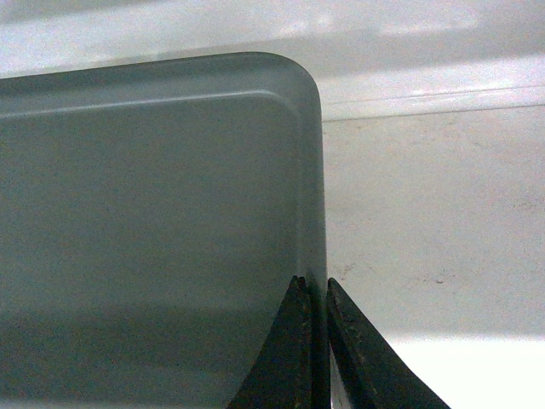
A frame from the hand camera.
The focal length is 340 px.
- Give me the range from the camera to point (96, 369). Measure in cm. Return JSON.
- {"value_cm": 10.3}
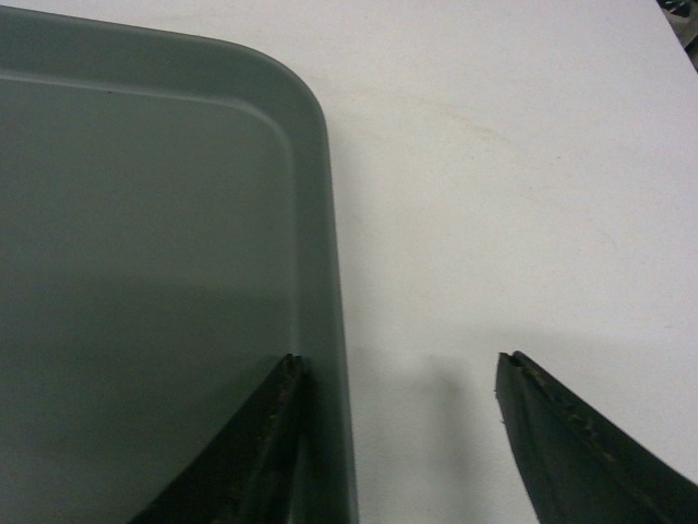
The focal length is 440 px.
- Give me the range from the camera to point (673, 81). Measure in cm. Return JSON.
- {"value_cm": 21.8}
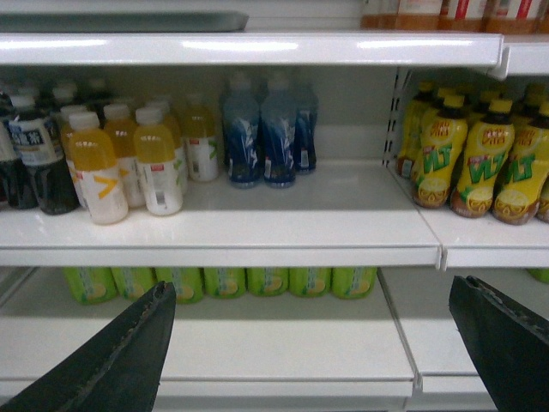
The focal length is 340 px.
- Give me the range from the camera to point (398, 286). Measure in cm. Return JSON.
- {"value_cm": 82.5}
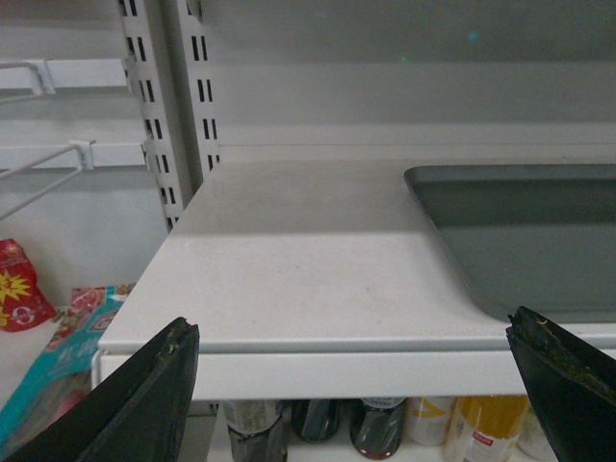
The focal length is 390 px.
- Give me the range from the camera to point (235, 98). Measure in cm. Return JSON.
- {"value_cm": 50.4}
